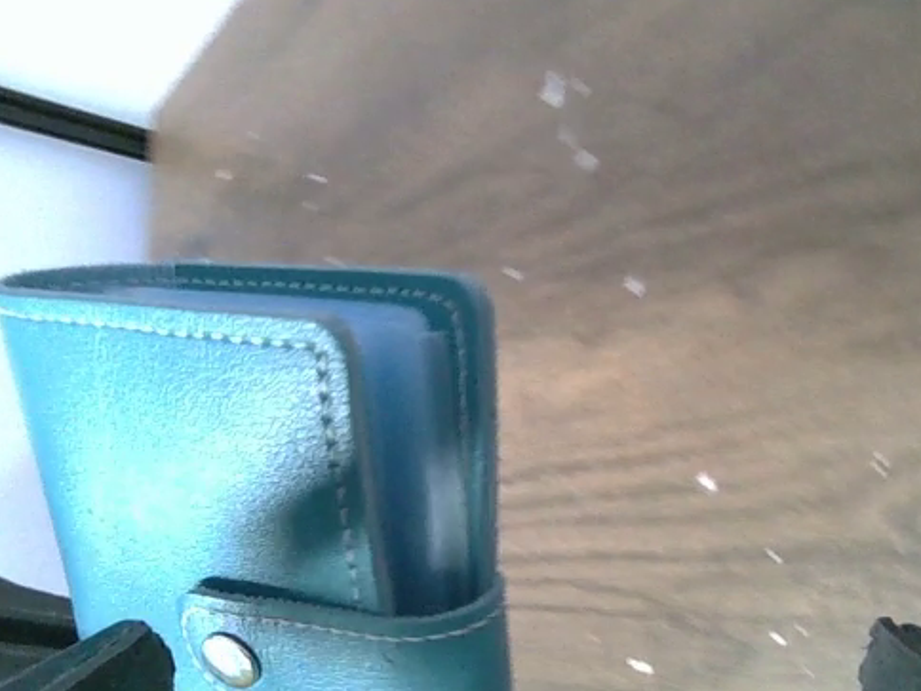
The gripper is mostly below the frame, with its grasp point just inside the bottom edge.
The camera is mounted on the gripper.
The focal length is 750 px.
**Question:** from the fingertips, is the shiny round metal snap stud at <233, 663> under 90 millimeters away
Answer yes or no.
**Answer:** yes

